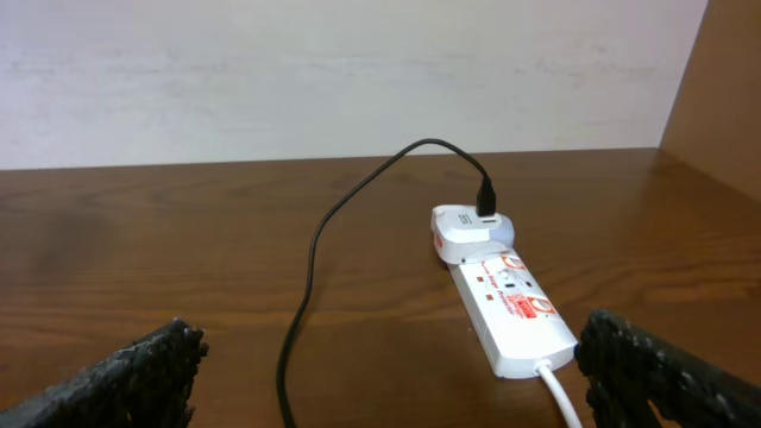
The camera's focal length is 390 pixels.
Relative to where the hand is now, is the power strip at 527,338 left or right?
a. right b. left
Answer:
a.
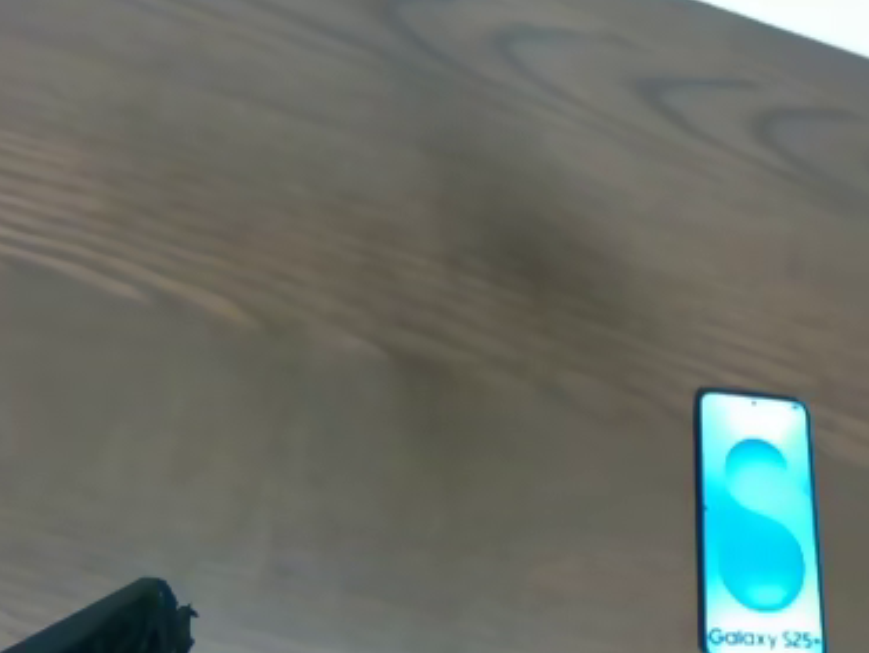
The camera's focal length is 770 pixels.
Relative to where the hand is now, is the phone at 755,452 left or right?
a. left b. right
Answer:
b.
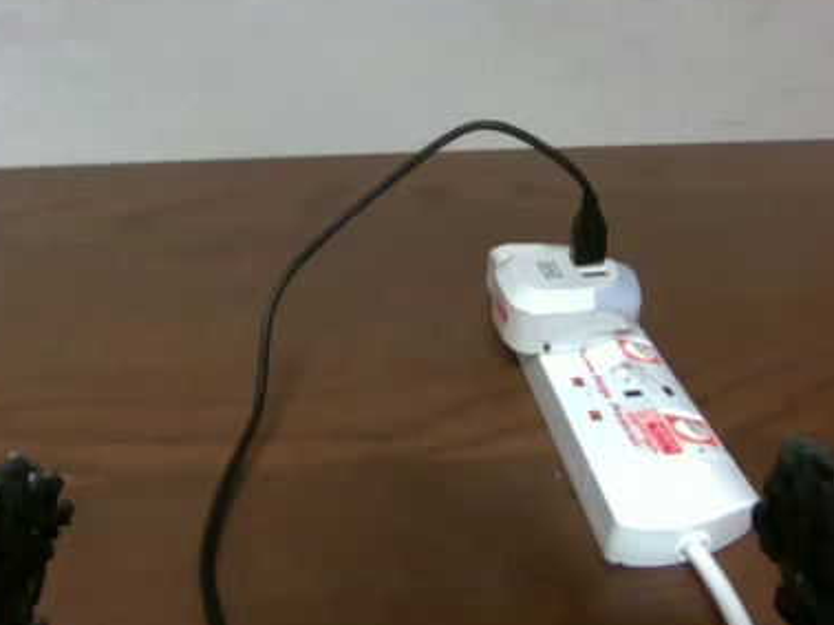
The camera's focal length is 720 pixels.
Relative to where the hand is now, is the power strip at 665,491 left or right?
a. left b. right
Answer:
b.
